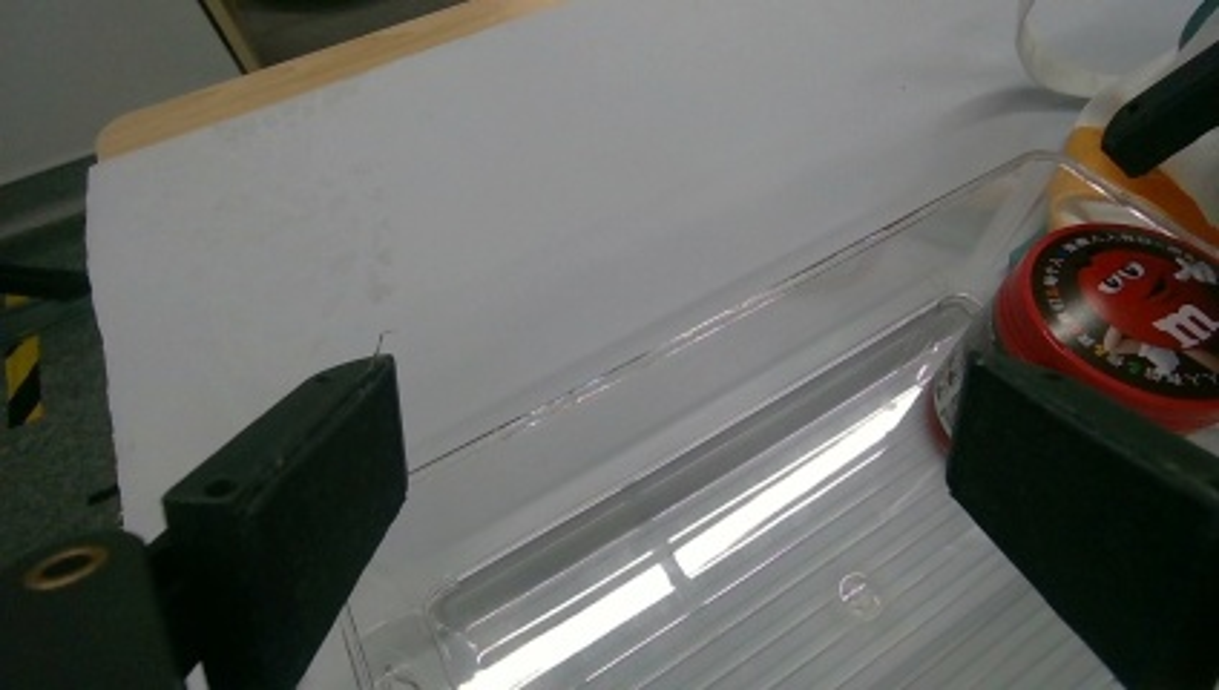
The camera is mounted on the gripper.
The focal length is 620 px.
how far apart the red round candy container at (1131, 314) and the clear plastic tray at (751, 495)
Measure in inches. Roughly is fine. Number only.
5
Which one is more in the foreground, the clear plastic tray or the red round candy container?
red round candy container
